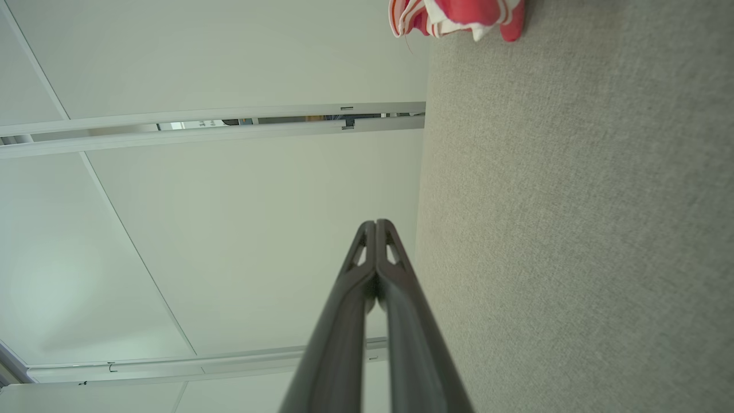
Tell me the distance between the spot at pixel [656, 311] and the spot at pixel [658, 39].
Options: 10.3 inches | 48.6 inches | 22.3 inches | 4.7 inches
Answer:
4.7 inches
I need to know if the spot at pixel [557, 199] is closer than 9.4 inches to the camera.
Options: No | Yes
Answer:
Yes
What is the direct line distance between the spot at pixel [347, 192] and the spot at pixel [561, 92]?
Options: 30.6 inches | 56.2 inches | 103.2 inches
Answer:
30.6 inches
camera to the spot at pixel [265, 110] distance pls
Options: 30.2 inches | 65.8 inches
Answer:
30.2 inches
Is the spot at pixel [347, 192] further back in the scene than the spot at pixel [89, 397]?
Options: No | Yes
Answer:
No
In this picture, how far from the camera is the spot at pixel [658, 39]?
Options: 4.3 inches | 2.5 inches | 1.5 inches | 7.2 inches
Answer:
4.3 inches
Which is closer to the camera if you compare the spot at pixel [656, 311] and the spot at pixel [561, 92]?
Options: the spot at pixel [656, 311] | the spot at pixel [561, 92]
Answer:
the spot at pixel [656, 311]
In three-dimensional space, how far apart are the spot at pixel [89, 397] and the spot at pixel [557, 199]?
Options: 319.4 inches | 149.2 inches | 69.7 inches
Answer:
69.7 inches
